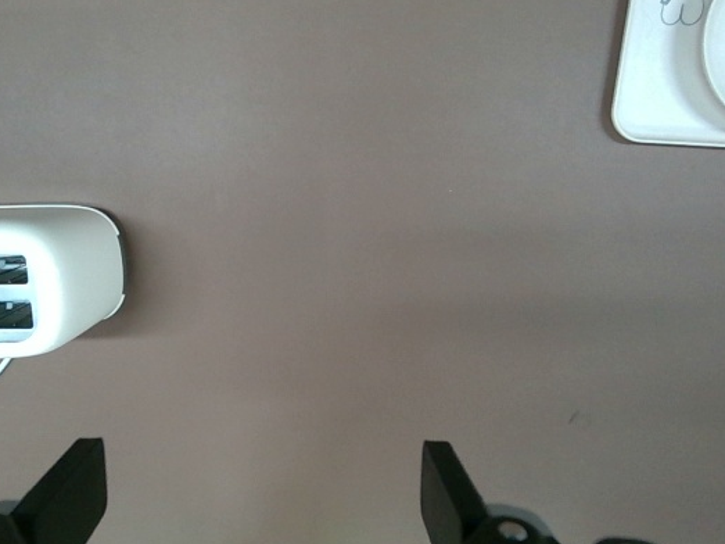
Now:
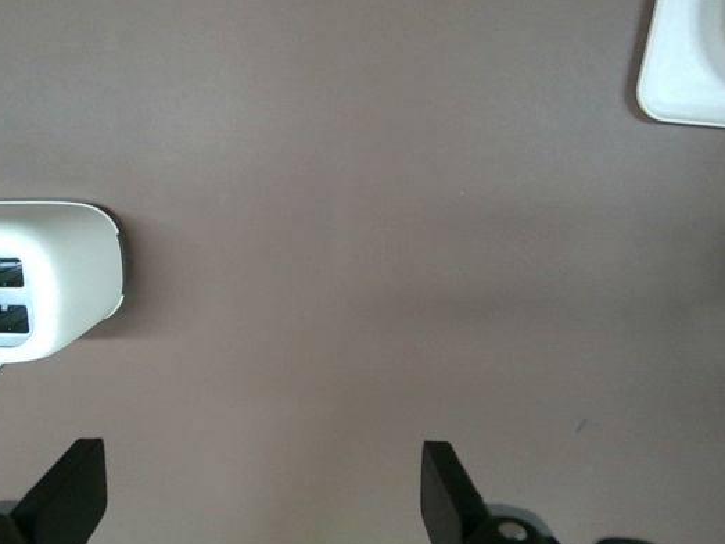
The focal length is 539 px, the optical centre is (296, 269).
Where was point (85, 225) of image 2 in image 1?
[87, 226]
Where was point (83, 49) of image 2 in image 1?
[84, 59]
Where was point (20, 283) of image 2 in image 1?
[24, 281]
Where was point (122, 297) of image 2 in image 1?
[123, 296]
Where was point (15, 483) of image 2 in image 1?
[18, 483]
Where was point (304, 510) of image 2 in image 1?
[303, 505]
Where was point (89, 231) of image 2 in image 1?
[91, 231]
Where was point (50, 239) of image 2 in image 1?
[53, 238]
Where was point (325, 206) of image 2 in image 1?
[317, 205]
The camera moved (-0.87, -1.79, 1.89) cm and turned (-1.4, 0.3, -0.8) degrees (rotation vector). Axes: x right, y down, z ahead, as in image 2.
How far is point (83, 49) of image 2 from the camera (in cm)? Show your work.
In image 1: (84, 59)
Lens distortion: small
With the camera's turn undone = (84, 59) rotated by (1.4, -0.3, 0.8) degrees = (82, 40)
Disparity in y = 40 - 49 = -9 px, too small to triangulate
Depth ≈ 56.7 cm
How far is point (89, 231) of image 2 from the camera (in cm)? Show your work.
In image 1: (91, 231)
Lens distortion: small
With the camera's turn undone = (91, 231) rotated by (1.4, -0.3, 0.8) degrees = (88, 215)
Disparity in y = 215 - 231 = -16 px
Pixels from centre = 215 - 269 = -54 px
Depth = (focal length · move down - pixels from centre · move ahead) / disparity = (539 · (-1.79) - (-54) · 1.89) / (-16) = (-964.81 - (-102.06)) / (-16) = -862.75 / (-16) = 53.9 cm
